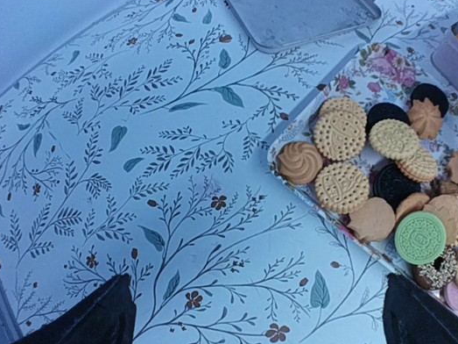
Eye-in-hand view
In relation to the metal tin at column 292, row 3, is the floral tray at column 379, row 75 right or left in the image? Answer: Right.
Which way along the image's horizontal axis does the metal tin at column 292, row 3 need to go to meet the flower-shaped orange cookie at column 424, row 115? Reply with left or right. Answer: Right.
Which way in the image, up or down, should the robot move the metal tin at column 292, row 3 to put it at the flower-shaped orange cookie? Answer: Down.
